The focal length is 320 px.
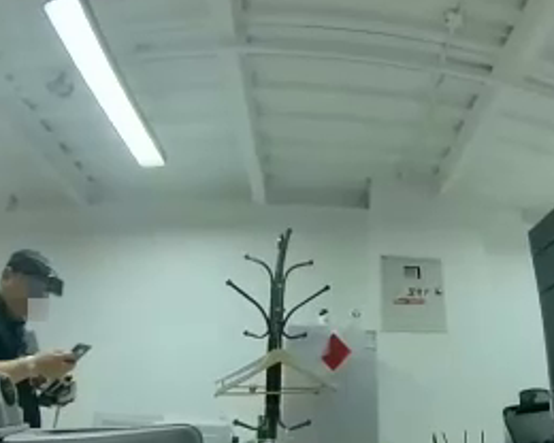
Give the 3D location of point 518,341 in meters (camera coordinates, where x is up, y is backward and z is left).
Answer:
(-0.830, -1.800, -1.764)

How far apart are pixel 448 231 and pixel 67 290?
125.86 inches

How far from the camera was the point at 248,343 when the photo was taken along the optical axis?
219.4 cm

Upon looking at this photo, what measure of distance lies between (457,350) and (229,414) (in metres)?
1.651

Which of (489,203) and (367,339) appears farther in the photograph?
(489,203)

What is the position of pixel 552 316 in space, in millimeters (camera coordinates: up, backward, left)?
(-252, -709, -827)

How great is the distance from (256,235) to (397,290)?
1.200 meters

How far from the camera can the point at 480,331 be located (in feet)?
6.110

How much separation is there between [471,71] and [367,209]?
137.8 centimetres

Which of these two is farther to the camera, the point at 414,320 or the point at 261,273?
the point at 261,273

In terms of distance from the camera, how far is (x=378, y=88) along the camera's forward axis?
1.967m

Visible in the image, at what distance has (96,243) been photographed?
111.79 inches

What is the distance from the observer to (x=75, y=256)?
9.178 feet

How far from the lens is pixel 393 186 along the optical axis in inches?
102.13

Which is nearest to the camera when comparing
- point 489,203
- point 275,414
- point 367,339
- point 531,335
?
point 275,414

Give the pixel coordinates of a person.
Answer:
[22, 329]

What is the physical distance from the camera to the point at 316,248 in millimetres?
2506

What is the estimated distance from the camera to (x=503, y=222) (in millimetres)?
2379
